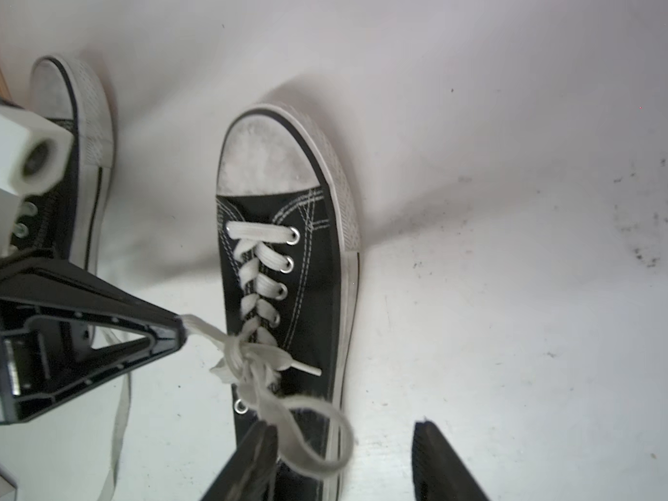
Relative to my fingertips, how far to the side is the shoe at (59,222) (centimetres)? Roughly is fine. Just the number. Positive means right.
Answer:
-23
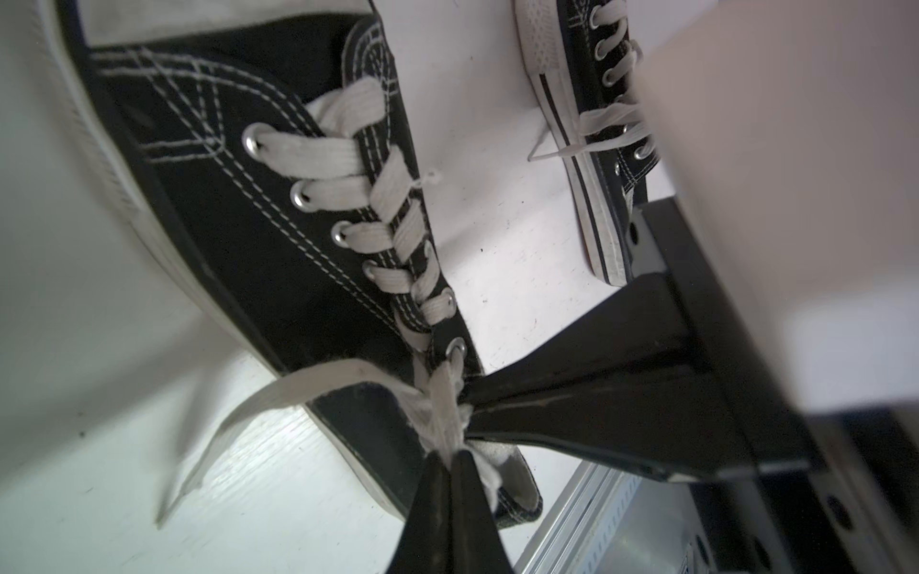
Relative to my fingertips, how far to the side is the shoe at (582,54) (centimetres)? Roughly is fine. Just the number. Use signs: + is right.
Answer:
7
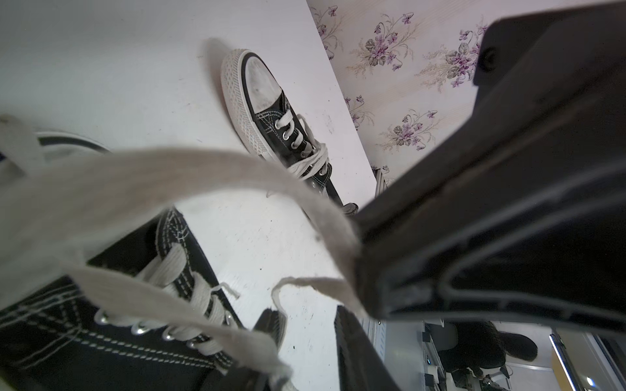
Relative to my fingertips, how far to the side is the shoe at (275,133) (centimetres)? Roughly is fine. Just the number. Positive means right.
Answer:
-4
